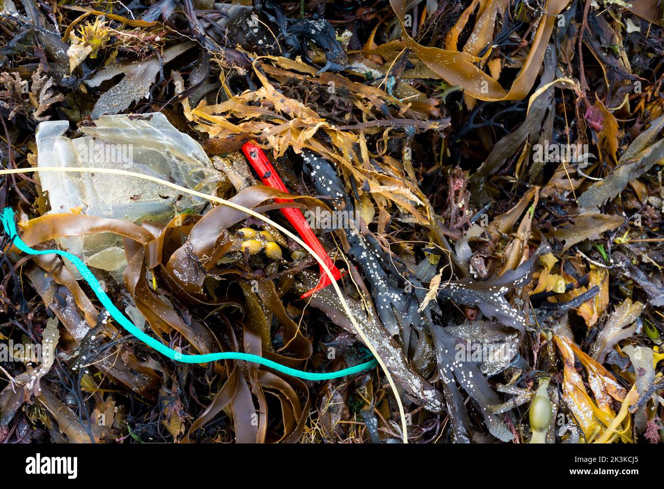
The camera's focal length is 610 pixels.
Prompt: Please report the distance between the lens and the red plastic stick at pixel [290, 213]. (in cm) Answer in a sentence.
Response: The camera is separated from the red plastic stick at pixel [290, 213] by 49.0 cm.

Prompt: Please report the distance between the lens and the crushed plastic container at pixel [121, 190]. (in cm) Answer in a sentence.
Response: The camera is separated from the crushed plastic container at pixel [121, 190] by 49.4 cm.

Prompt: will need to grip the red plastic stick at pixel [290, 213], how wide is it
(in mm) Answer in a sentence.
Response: For the red plastic stick at pixel [290, 213], the width is 13 mm.

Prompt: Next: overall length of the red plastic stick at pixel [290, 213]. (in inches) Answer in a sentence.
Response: The span of the red plastic stick at pixel [290, 213] along its longest direction is 5.2 in.

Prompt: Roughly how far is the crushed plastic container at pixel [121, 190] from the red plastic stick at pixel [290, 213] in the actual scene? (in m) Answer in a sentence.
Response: As the crow flies, the crushed plastic container at pixel [121, 190] to the red plastic stick at pixel [290, 213] is 0.138 m.

